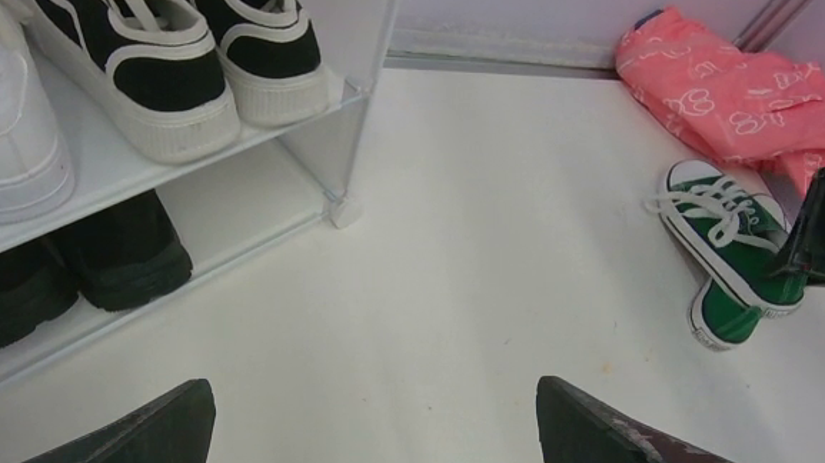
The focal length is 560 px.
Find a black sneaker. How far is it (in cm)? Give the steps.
Position in the image: (125, 255)
Edge pixels: (77, 278), (175, 233)
Apparent size = √((175 - 77)² + (278 - 233)²) = 108 px
Physical size ≈ 8.3 cm
Depth = focal length · physical size / apparent size = 560 · 8.3 / 108 = 43.0 cm
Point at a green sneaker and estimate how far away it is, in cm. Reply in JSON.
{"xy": [725, 226], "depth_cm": 61.0}
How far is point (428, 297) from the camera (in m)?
0.567
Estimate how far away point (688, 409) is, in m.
0.587
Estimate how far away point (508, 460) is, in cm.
50.9
